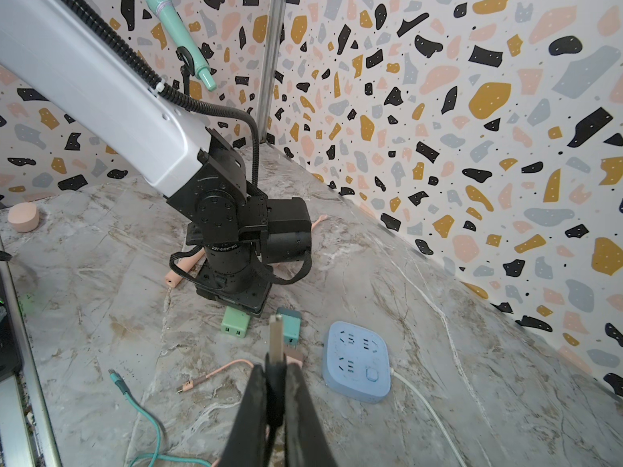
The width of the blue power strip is 10.5 cm.
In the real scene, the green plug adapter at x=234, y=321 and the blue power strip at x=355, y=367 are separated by 19.2 cm, point to point.
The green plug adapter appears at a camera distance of 42.1 cm.
